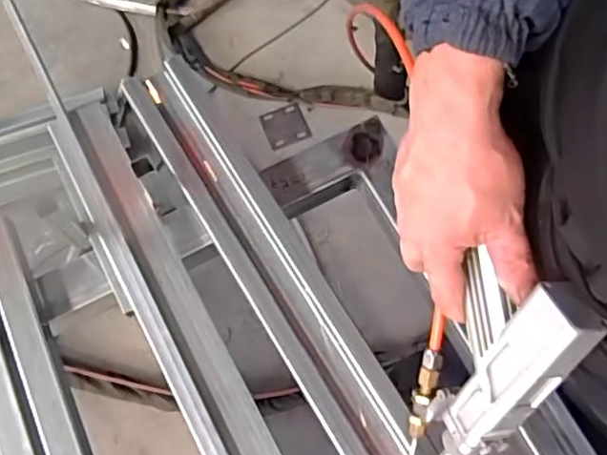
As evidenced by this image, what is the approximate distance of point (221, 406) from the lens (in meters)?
0.576

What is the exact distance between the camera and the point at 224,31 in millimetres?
1723

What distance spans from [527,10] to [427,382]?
0.903 ft

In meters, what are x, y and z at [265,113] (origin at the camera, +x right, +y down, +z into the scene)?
(-0.094, -0.285, 1.627)

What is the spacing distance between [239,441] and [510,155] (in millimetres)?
335

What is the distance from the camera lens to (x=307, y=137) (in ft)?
5.320

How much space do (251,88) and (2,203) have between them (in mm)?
679

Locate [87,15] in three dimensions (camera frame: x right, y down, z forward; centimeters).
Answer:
(-59.1, -57.9, 177.6)

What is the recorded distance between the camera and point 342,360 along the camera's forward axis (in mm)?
575

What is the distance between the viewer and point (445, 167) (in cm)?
40.5

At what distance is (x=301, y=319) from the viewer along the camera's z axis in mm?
588

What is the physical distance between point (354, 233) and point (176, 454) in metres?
0.605

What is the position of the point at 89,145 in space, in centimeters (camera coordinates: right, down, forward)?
(-22.1, -8.5, 66.9)

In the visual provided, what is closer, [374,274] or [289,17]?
[374,274]

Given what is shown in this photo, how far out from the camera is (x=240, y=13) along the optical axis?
1752 mm

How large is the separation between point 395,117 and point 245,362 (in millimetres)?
689

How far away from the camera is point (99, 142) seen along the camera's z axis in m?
0.671

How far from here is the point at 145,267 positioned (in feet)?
2.074

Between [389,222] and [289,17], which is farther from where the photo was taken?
[289,17]

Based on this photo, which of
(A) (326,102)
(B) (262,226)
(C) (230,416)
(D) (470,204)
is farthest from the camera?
(A) (326,102)

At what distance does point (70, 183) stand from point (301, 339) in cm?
29.0

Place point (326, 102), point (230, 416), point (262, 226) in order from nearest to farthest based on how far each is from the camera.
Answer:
1. point (230, 416)
2. point (262, 226)
3. point (326, 102)

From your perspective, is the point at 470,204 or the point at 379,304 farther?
the point at 379,304
